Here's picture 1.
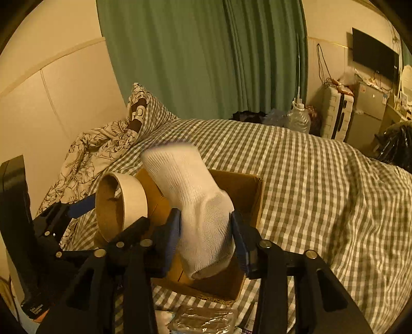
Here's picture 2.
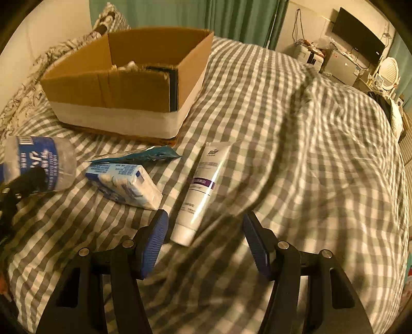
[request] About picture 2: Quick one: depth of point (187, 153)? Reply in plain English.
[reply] Point (187, 153) sits about 0.186 meters away.
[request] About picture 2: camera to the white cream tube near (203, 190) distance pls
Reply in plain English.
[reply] It's roughly 0.147 meters from the lens.
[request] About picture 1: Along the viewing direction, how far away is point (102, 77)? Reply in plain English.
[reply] 0.497 meters.
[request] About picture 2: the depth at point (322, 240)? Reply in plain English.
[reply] I'd say 0.090 meters.
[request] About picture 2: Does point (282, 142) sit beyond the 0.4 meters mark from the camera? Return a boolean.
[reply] False
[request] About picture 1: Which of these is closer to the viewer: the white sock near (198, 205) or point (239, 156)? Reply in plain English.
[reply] Should be the white sock near (198, 205).
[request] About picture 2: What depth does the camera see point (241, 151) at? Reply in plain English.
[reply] Around 0.176 meters.
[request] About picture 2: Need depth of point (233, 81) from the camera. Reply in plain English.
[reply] Roughly 0.253 meters.
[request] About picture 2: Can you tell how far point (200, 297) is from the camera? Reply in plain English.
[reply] The camera is 0.095 meters from point (200, 297).
